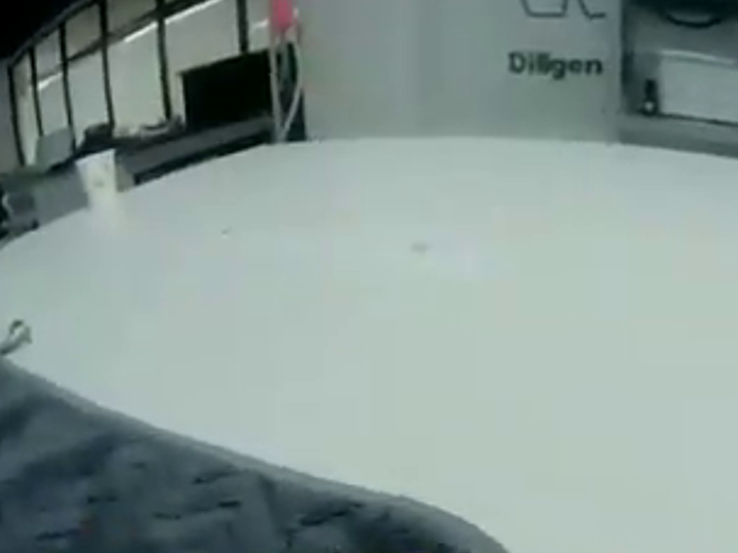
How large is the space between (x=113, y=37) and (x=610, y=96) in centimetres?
452.2

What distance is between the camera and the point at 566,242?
346 mm

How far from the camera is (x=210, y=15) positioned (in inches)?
143.04

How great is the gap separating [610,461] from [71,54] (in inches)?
245.21

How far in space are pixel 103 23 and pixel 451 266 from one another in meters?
5.515

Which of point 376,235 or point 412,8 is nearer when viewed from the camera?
point 376,235

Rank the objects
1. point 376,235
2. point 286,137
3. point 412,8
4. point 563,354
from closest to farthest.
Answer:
point 563,354 → point 376,235 → point 412,8 → point 286,137

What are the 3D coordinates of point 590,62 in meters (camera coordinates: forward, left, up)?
(2.133, -0.995, 1.046)

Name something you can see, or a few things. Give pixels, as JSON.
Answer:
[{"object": "towel", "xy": [25, 542]}]

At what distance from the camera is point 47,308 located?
36.4 cm

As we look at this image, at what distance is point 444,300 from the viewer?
0.916ft

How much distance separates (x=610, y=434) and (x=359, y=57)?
270.8 centimetres

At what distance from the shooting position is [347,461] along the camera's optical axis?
168 mm

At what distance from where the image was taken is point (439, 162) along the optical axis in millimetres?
688

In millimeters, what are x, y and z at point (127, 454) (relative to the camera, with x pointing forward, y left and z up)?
(174, 95, -64)

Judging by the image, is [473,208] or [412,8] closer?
[473,208]

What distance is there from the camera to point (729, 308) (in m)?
0.230

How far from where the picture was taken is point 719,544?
0.346 feet
